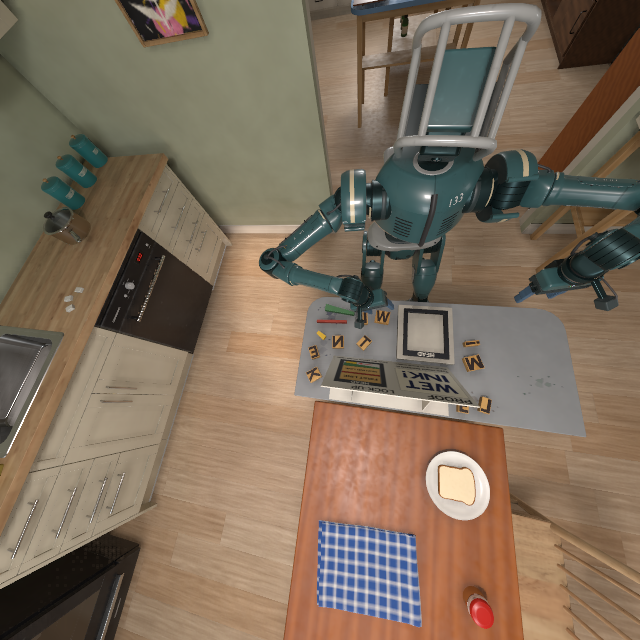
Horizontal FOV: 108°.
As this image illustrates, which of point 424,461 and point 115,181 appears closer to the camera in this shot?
point 424,461

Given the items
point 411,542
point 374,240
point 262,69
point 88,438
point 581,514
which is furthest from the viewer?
point 581,514

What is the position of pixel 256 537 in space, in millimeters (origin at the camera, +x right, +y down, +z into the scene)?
(-408, 1398, 1485)

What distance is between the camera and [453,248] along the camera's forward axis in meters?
1.903

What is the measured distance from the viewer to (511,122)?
2.222 m

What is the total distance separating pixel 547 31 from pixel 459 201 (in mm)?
4041

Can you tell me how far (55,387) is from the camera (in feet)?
3.340

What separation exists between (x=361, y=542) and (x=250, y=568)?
1.173 m

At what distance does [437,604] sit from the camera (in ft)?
2.345

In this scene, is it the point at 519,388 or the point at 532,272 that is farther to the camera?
the point at 532,272

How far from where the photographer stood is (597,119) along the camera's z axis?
135.9 cm

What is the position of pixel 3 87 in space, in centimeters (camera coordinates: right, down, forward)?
(-164.8, -121.0, 120.3)

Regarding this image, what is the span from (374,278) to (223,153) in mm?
1342

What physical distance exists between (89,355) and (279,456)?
1258 mm

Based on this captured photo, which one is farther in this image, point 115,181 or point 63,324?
point 115,181

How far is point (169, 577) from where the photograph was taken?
4.895ft

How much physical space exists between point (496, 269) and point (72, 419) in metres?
2.791

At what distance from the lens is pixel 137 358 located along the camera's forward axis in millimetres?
1426

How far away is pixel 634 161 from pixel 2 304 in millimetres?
3521

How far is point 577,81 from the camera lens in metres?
2.252

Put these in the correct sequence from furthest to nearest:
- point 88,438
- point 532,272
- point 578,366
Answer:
1. point 532,272
2. point 578,366
3. point 88,438

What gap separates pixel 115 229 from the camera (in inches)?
50.68

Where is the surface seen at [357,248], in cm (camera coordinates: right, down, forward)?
(33.3, -63.5, 205.1)
